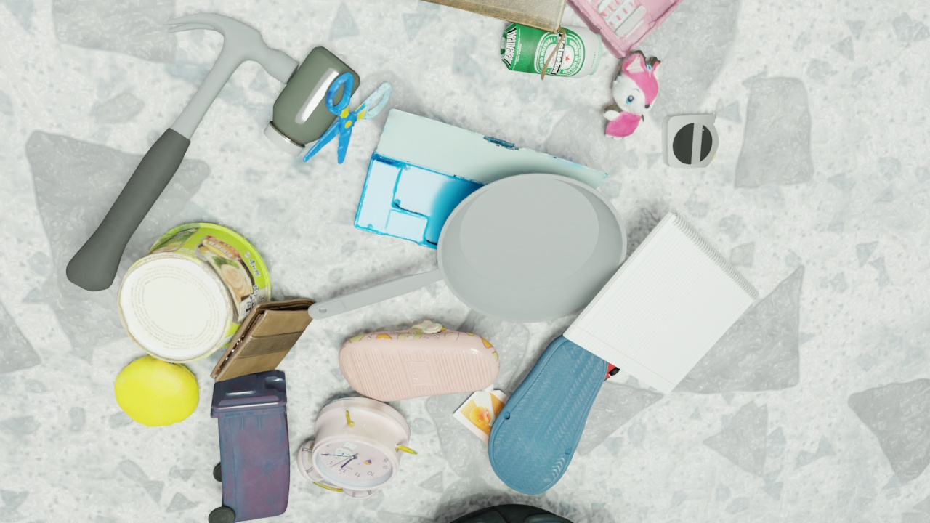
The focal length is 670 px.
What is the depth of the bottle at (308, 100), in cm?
69.7
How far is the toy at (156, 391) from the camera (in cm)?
78.1
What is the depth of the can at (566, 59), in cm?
71.3
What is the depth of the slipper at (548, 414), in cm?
81.9
